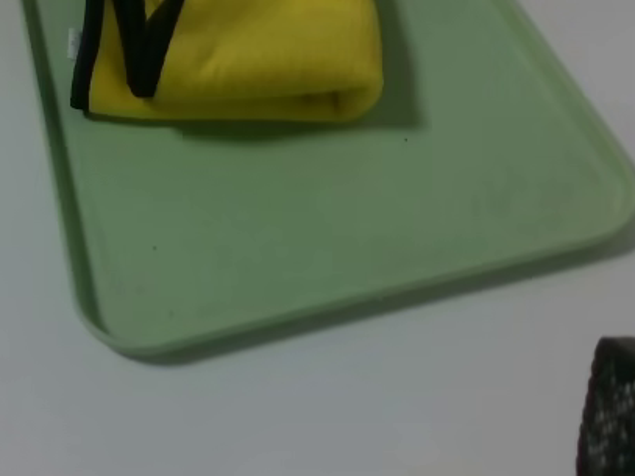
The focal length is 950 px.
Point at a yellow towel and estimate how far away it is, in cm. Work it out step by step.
Pixel: (242, 19)
Opposite edges: (86, 14), (375, 9)
Size in pixels = sqrt((375 - 86)^2 + (14 - 9)^2) = 289 px
True size: about 15.2 cm
Distance = focal length * true size / size in pixels = 950 * 15.2 / 289 = 50.0 cm
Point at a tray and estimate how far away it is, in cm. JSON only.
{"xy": [211, 233], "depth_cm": 46.2}
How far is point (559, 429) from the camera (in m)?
0.392
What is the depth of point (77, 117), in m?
0.518
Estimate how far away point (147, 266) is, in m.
0.453
